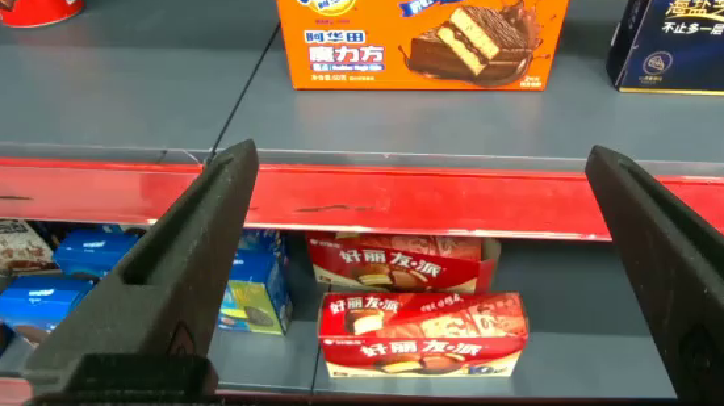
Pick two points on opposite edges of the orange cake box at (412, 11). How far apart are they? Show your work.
True size ≈ 18.1 cm
Edges: (280, 11), (565, 11)
Size in pixels = 565 − 280 = 285 px
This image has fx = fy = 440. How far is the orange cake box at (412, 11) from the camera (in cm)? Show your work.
Distance from the camera = focal length × true size ÷ size in pixels = 440 × 18.1 ÷ 285 = 27.9 cm
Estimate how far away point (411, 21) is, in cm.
28.2
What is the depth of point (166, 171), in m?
0.260
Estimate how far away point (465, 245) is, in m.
0.538
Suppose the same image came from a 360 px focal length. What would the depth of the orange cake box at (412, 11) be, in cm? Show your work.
Distance from the camera = focal length × true size ÷ size in pixels = 360 × 18.1 ÷ 285 = 22.9 cm
